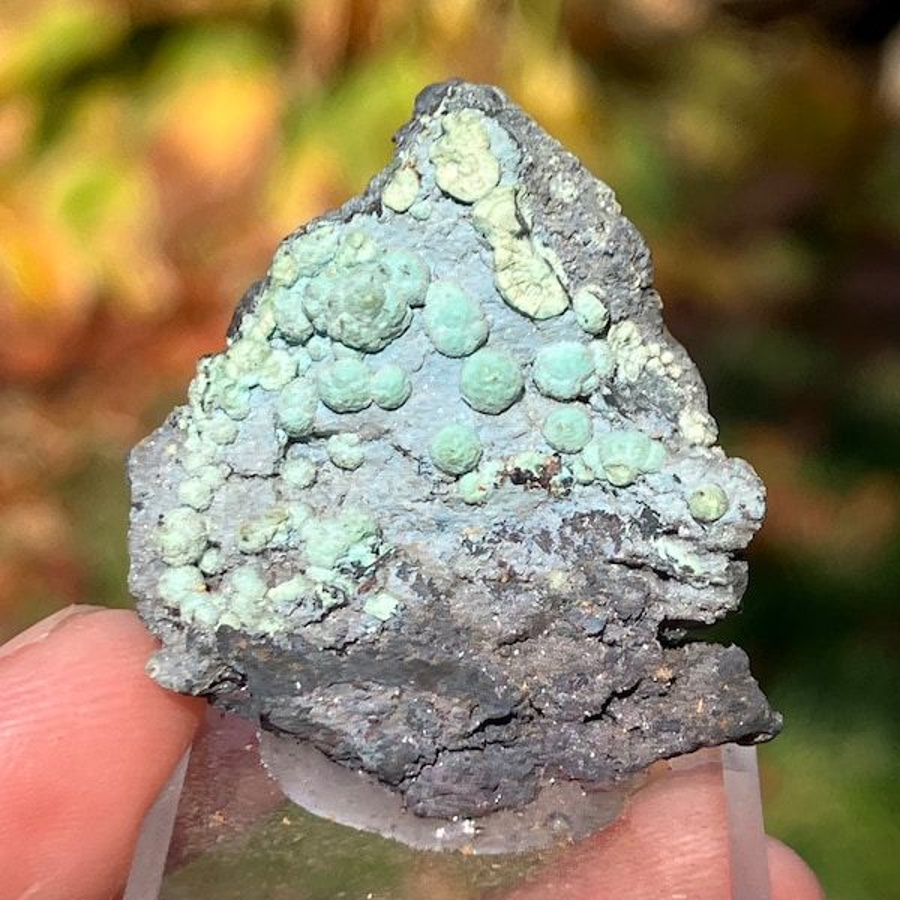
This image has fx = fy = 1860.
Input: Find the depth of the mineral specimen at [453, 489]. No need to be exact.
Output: Roughly 9 centimetres
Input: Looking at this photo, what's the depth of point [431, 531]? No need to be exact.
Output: Roughly 9 centimetres
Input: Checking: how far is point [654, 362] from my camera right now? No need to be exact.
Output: Roughly 9 centimetres
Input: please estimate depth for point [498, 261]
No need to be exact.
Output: Roughly 9 centimetres
